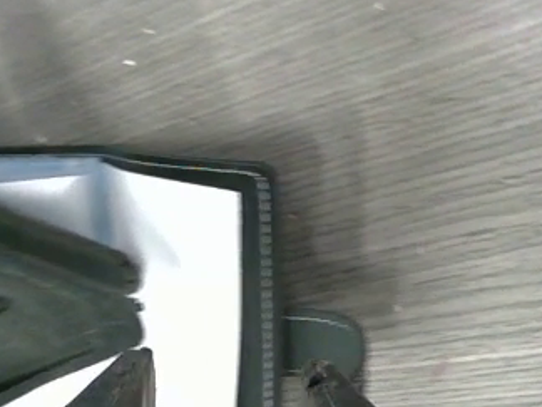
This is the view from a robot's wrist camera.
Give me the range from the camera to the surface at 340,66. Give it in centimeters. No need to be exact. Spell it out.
Twenty-one centimetres

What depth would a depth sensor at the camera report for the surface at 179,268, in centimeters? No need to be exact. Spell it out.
Twenty-two centimetres

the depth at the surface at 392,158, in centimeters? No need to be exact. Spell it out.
Twenty-one centimetres

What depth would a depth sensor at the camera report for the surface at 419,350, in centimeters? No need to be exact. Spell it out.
Twenty-one centimetres

